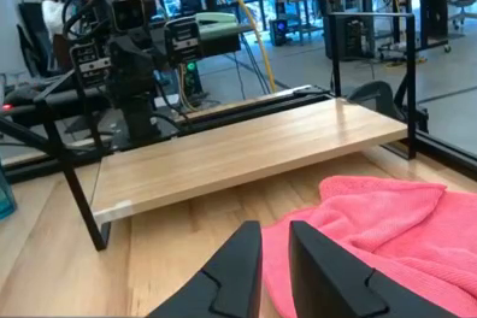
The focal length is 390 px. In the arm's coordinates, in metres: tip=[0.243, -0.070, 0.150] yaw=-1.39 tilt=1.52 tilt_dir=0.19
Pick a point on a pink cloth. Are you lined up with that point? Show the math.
Pink cloth: pixel (416, 228)
Where the gripper would land if it went straight down: below the picture
Offset right in the picture: about 0.123 m
Offset up in the picture: about 0.219 m
Picture right, in the arm's axes = (cos(yaw), sin(yaw)) = (cos(-1.39), sin(-1.39)) = (0.180, -0.984)
Picture up, in the arm's axes = (-sin(yaw), cos(yaw)) = (0.984, 0.180)
Move = offset right * picture right + offset up * picture up = 0.123 * (0.180, -0.984) + 0.219 * (0.984, 0.180) = (0.238, -0.082) m
Target = tip + move = (0.243, -0.070) + (0.238, -0.082) = (0.481, -0.152) m
Length of the move = sqrt(0.238^2 + (-0.082)^2) = 0.252 m
Lined up (within 0.02 m)? 0.252 >= 0.02, so no
